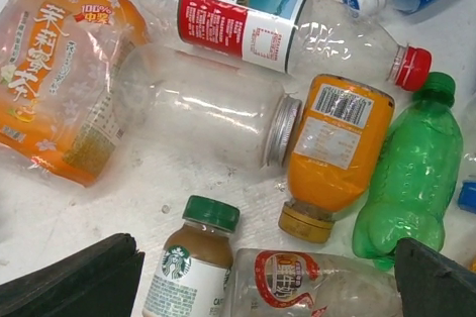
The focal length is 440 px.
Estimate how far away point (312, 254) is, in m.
0.30
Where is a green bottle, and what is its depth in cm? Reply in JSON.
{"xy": [411, 190], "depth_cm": 29.6}
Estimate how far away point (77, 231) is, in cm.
35.2
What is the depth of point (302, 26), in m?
0.32
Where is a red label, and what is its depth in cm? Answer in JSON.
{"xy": [211, 18], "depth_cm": 32.4}
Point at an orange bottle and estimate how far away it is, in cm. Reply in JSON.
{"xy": [340, 134], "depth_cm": 29.3}
